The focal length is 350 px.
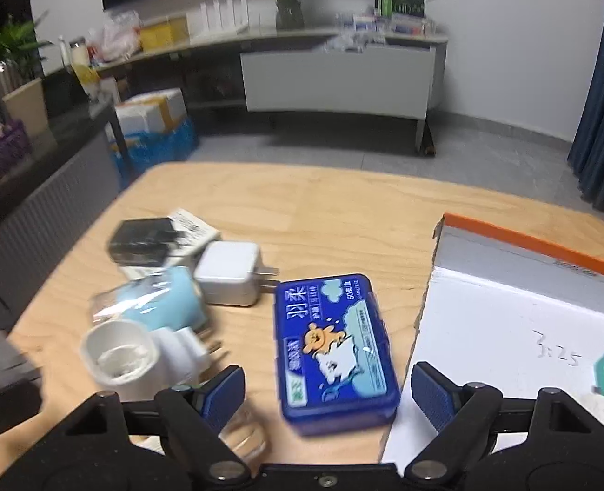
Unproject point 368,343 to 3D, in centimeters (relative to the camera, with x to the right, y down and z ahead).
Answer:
(3.1, 4.6, 15.6)

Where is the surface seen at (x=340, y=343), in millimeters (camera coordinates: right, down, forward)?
(18, 46, 157)

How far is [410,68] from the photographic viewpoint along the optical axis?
86.6cm

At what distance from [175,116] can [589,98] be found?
1.577m

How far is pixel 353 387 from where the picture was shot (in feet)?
0.464

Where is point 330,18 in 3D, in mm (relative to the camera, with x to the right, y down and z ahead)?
(92, -920, 1175)

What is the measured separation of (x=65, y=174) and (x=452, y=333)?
594 mm

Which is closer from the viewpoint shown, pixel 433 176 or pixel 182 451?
pixel 182 451

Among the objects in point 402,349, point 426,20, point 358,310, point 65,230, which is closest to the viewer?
point 358,310

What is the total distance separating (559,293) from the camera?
0.197 meters

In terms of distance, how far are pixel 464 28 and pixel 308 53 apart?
690 millimetres

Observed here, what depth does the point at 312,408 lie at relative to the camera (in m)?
0.137

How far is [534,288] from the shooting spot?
20.7 centimetres

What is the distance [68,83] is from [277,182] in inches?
22.43

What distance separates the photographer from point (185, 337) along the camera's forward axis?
17.2 cm

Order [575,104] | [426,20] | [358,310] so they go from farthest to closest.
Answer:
[575,104] → [426,20] → [358,310]

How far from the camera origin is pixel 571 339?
17.6cm

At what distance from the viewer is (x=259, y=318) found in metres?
0.221

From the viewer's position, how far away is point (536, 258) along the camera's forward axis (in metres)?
0.193

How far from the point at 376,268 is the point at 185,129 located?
1158mm

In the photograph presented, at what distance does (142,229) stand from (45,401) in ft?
0.476

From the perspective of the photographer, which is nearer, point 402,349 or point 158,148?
point 402,349
